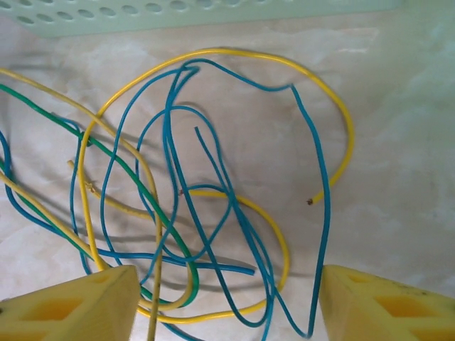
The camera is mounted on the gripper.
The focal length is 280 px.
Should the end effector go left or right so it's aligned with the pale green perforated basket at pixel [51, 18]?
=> Left.
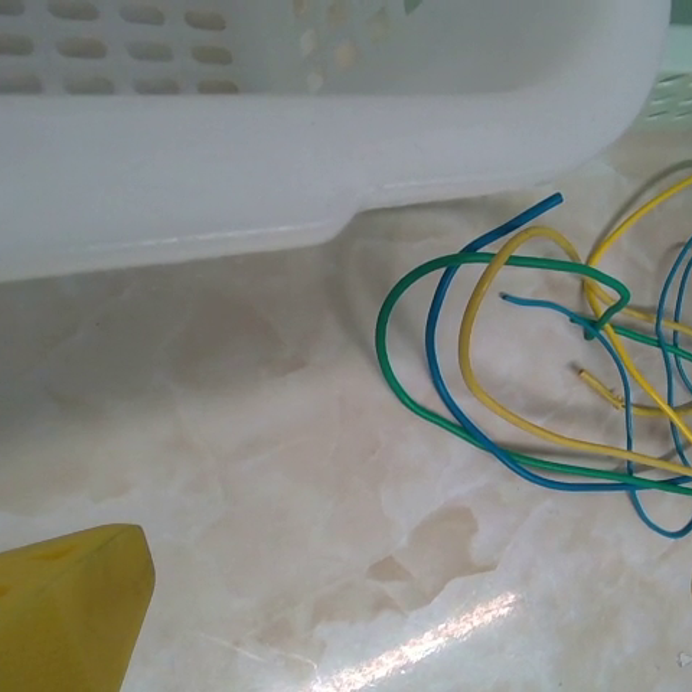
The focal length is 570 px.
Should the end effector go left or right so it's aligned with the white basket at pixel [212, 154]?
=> Left.
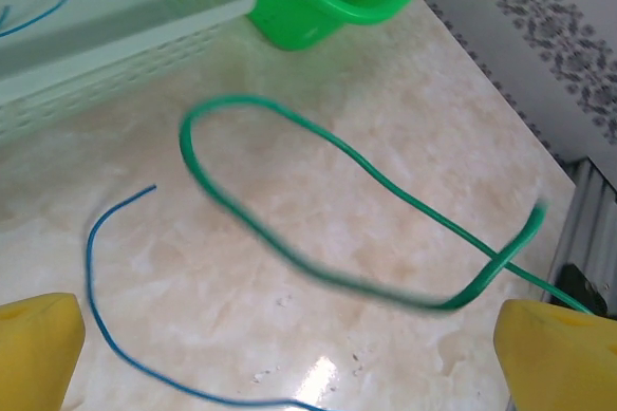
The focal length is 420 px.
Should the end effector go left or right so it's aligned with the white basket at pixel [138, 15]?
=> Left.
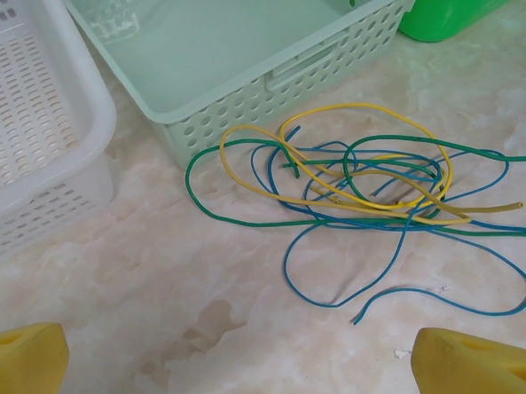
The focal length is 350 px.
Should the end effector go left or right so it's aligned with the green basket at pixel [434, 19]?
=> Right.
